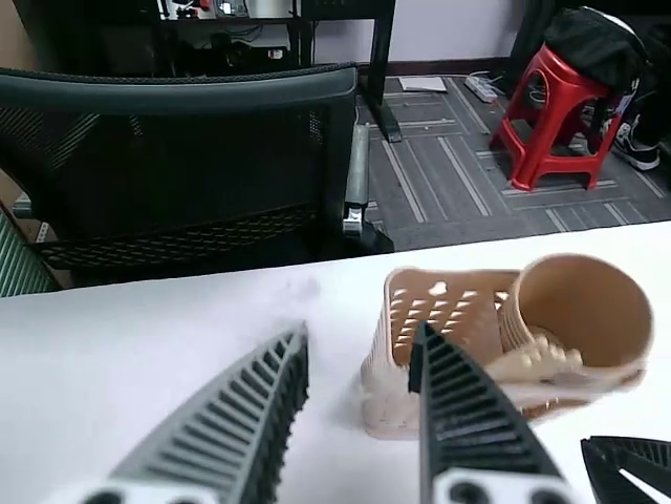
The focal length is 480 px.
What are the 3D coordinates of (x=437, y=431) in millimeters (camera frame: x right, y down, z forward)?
(21, 34, 88)

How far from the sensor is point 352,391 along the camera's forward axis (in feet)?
1.297

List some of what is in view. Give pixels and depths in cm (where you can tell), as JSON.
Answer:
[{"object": "basket", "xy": [393, 314]}, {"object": "cups", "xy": [581, 306]}, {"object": "red stool", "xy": [562, 104], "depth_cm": 139.7}, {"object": "black office chair", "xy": [189, 168]}]

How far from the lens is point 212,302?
449 mm

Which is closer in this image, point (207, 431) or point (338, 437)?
point (207, 431)

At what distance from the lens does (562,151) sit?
167.1cm

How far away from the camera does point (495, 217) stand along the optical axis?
57.65 inches

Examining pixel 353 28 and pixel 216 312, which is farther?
pixel 353 28

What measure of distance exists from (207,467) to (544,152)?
1.619 metres

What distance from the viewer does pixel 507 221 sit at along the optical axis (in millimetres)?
1463

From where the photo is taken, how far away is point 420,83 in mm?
1899

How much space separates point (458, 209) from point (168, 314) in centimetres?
118.7

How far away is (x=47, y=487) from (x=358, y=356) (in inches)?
9.91

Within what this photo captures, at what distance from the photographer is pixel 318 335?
1.417 feet

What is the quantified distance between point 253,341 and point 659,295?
0.400 meters

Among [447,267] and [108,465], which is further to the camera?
[447,267]

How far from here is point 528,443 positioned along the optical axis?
8.3 centimetres

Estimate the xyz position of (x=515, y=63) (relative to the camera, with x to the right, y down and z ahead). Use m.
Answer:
(0.780, -0.744, 1.957)
